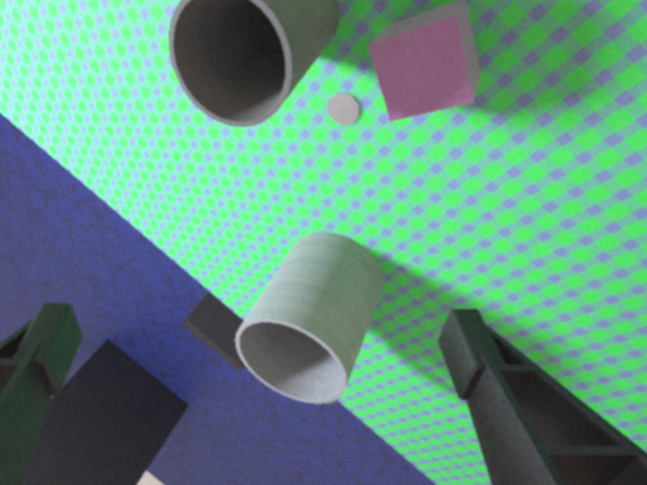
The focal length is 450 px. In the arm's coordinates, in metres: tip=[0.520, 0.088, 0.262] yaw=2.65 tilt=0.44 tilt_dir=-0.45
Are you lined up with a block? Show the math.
Block: pixel (427, 61)
Going straight down, the gripper lands at: (410, 79)
Error right in the picture ~ 0.007 m
Error up in the picture ~ 0.010 m
Picture right, in the arm's axes = (cos(yaw), sin(yaw)) = (cos(2.65), sin(2.65)) = (-0.882, 0.472)
Picture up, in the arm's axes = (-sin(yaw), cos(yaw)) = (-0.472, -0.882)
Move = error right * picture right + error up * picture up = 0.007 * (-0.882, 0.472) + 0.010 * (-0.472, -0.882) = (-0.011, -0.006) m
New position = tip + move = (0.520, 0.088) + (-0.011, -0.006) = (0.509, 0.082) m
Distance to move = sqrt((-0.011)**2 + (-0.006)**2) = 0.013 m
Lined up (within 0.02 m)? 0.013 < 0.02, so yes
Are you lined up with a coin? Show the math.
Coin: pixel (344, 109)
Going straight down, the gripper lands at: (410, 79)
Error right in the picture ~ -0.044 m
Error up in the picture ~ -0.043 m
Picture right, in the arm's axes = (cos(yaw), sin(yaw)) = (cos(2.65), sin(2.65)) = (-0.882, 0.472)
Picture up, in the arm's axes = (-sin(yaw), cos(yaw)) = (-0.472, -0.882)
Move = error right * picture right + error up * picture up = -0.044 * (-0.882, 0.472) + (-0.043) * (-0.472, -0.882) = (0.059, 0.017) m
New position = tip + move = (0.520, 0.088) + (0.059, 0.017) = (0.579, 0.105) m
Distance to move = sqrt(0.059**2 + 0.017**2) = 0.061 m
Lined up (within 0.02 m)? 0.061 >= 0.02, so no
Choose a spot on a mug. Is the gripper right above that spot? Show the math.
Mug: pixel (318, 305)
Going straight down, the gripper lands at: (410, 79)
Error right in the picture ~ -0.023 m
Error up in the picture ~ -0.153 m
Picture right, in the arm's axes = (cos(yaw), sin(yaw)) = (cos(2.65), sin(2.65)) = (-0.882, 0.472)
Picture up, in the arm's axes = (-sin(yaw), cos(yaw)) = (-0.472, -0.882)
Move = error right * picture right + error up * picture up = -0.023 * (-0.882, 0.472) + (-0.153) * (-0.472, -0.882) = (0.093, 0.124) m
New position = tip + move = (0.520, 0.088) + (0.093, 0.124) = (0.613, 0.212) m
Distance to move = sqrt(0.093**2 + 0.124**2) = 0.155 m
Lined up (within 0.02 m)? 0.155 >= 0.02, so no
